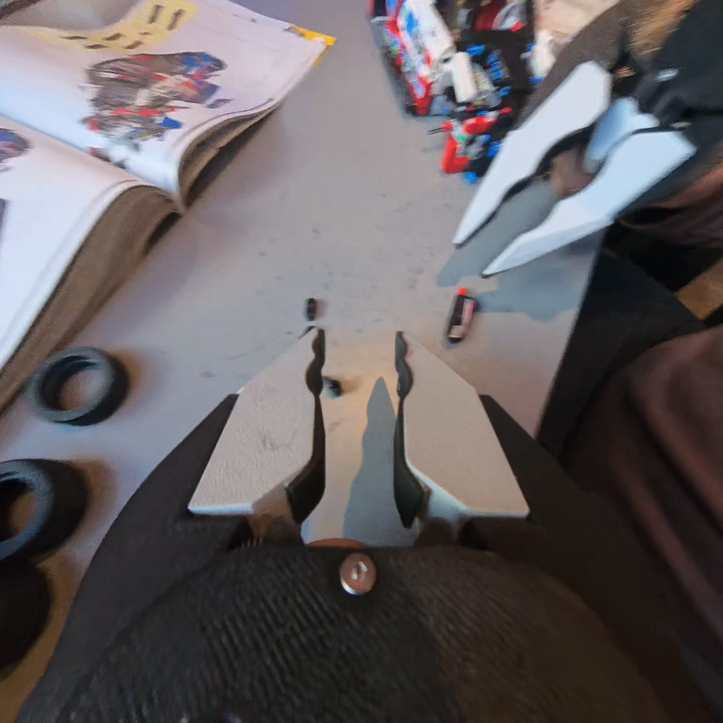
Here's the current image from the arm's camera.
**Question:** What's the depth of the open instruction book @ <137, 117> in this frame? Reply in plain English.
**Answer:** Close to 0.206 m.

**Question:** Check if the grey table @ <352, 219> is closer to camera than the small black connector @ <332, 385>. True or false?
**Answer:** False.

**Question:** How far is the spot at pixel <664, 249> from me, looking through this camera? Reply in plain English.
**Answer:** Close to 0.660 m.

